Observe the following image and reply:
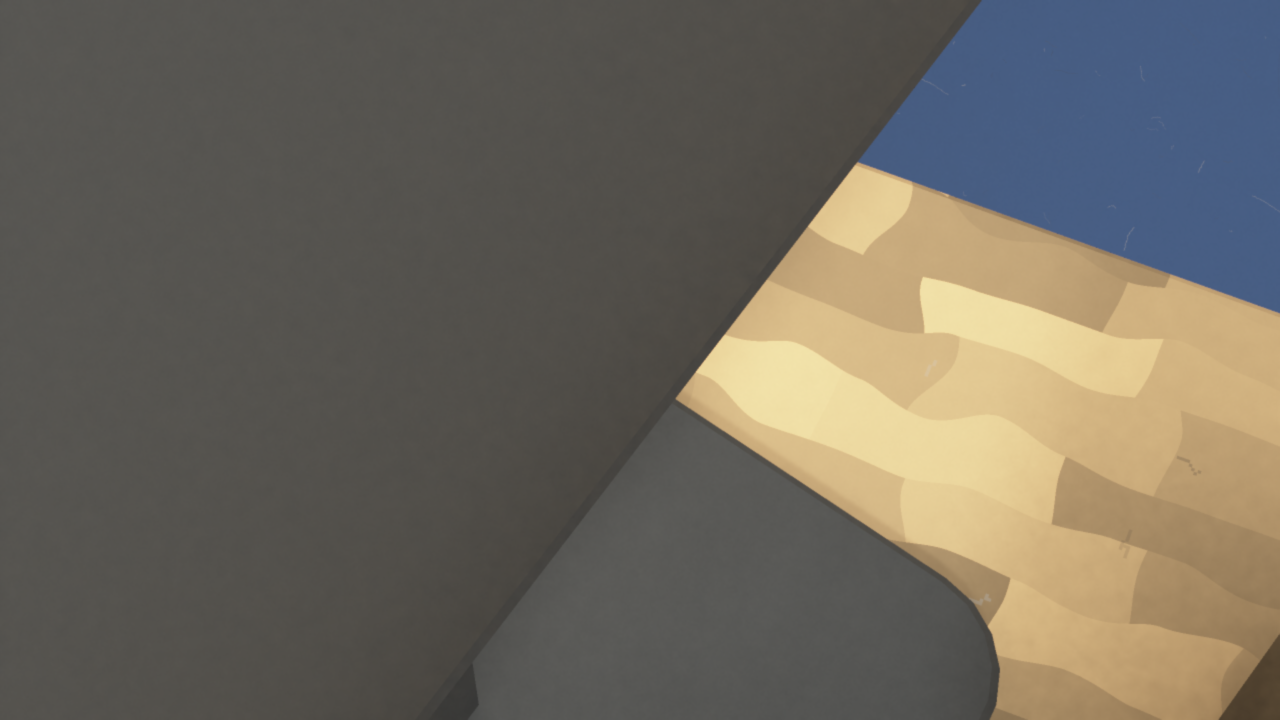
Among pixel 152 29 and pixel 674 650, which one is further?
pixel 674 650

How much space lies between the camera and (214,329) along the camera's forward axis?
0.318 meters

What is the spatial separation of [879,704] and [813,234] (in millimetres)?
117

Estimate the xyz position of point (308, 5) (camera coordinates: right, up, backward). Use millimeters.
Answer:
(-34, 36, -289)

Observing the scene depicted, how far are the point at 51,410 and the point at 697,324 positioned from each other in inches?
9.62

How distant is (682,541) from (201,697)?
9.15 inches

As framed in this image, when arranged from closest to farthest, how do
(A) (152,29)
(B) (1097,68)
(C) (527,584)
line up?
(A) (152,29)
(C) (527,584)
(B) (1097,68)

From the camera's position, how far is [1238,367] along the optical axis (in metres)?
0.642

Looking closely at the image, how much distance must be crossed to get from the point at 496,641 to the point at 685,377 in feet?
0.300

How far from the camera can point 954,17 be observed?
0.567 m

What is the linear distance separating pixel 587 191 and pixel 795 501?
215mm

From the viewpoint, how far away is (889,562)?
612 millimetres

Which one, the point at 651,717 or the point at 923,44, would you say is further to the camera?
the point at 651,717

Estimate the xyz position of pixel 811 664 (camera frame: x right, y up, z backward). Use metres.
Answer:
(0.037, -0.065, -0.602)

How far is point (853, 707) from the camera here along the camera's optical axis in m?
0.599

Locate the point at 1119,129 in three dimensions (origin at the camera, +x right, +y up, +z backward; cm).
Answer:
(23.6, 11.3, -138.6)

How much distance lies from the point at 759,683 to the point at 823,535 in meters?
0.037

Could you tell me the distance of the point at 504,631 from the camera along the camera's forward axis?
1.984 ft

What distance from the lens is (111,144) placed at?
268 millimetres

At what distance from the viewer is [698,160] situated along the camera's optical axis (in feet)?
1.503

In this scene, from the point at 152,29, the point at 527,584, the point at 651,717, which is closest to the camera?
the point at 152,29

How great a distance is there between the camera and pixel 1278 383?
2.100 ft

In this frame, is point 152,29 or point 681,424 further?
point 681,424
